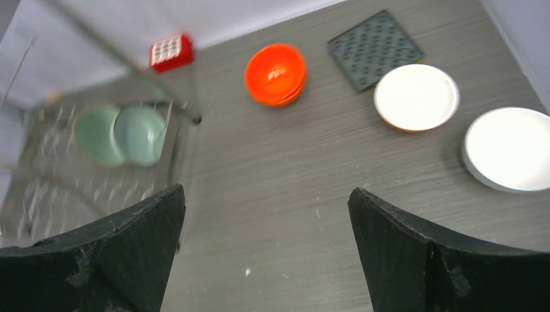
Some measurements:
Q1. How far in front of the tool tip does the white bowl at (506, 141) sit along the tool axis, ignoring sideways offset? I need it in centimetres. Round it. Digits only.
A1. 18

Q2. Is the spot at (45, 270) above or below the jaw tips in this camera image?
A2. below

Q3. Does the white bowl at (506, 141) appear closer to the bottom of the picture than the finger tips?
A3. no

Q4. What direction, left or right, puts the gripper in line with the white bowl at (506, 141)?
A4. right

